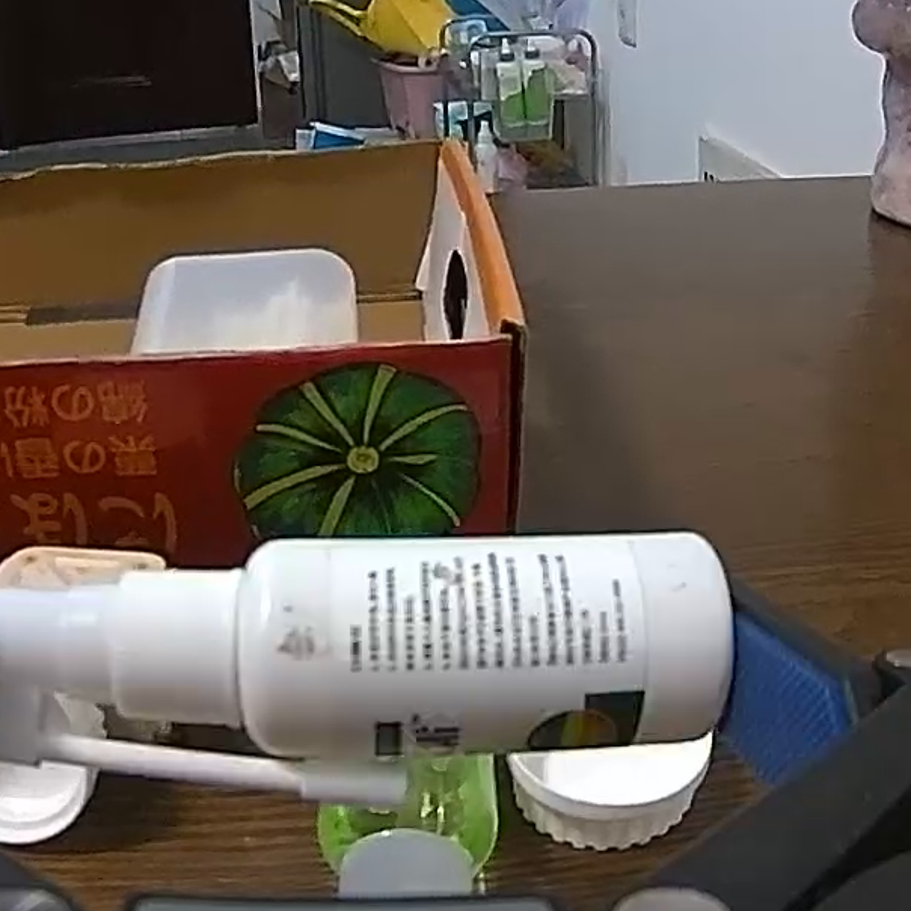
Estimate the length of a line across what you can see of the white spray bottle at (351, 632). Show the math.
Real size ≈ 3.1 cm
Edges: (350, 539), (355, 805)
Apparent size = √((355 - 350)² + (805 - 539)²) = 266 px
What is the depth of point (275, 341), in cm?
31.3
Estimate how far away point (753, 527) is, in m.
0.304
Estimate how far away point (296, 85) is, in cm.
356.1
